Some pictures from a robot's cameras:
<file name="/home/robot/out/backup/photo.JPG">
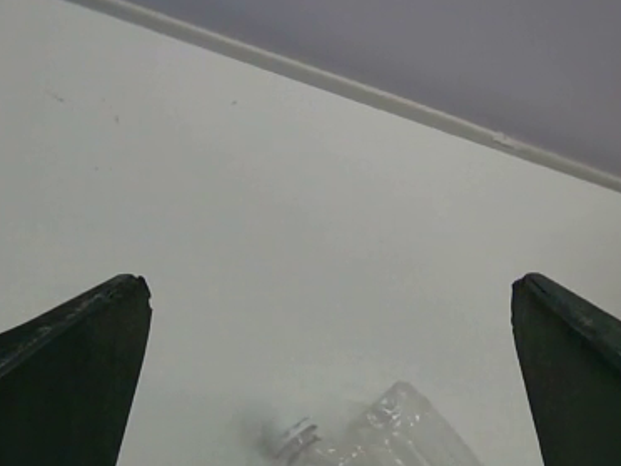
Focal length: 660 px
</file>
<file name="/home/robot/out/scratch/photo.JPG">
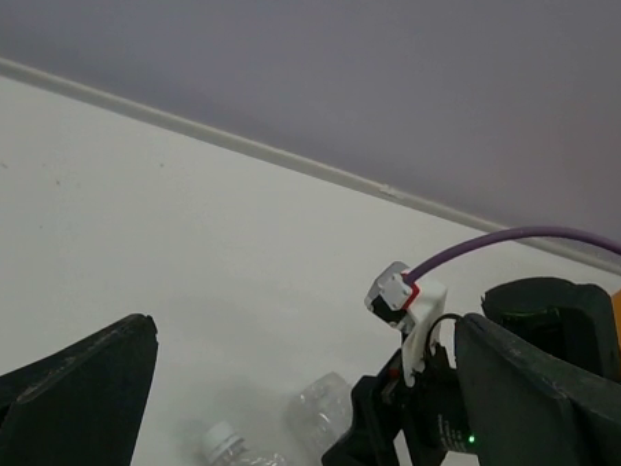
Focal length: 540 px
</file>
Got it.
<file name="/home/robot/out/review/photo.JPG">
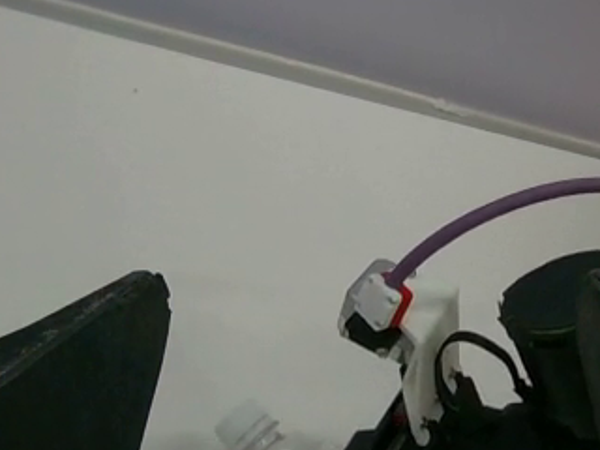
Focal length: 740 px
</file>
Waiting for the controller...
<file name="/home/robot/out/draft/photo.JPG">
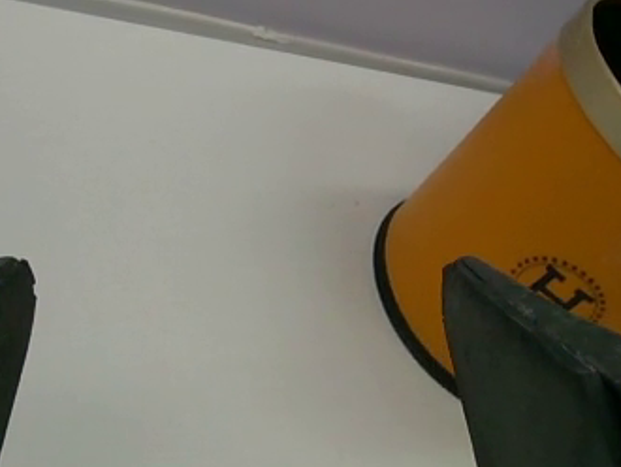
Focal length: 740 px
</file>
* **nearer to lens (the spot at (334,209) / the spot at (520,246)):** the spot at (520,246)
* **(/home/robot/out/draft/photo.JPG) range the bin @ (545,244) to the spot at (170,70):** 35.8 cm
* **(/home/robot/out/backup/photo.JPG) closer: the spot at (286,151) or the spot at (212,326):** the spot at (212,326)
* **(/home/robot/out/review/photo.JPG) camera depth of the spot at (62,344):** 11.1 cm
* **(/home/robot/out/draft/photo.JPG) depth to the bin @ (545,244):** 47.5 cm
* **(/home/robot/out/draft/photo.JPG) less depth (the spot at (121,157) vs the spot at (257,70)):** the spot at (121,157)
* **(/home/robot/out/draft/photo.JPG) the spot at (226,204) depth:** 58.8 cm
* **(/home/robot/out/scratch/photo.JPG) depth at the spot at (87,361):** 10.9 cm
